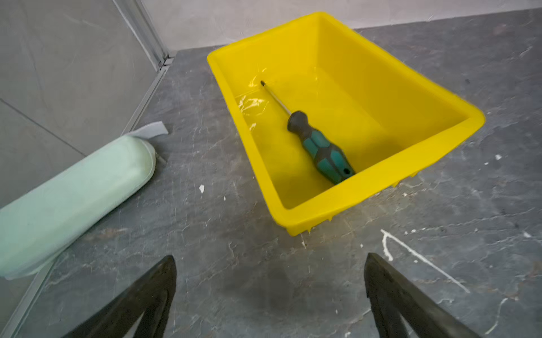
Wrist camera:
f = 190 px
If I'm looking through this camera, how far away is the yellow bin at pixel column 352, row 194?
13 centimetres
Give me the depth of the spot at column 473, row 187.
19 centimetres
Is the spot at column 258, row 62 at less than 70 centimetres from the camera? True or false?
true
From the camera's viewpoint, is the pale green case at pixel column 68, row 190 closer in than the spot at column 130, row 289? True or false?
false
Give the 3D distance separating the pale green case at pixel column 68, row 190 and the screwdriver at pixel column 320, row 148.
28 centimetres
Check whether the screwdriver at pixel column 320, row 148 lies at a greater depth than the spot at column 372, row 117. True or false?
false
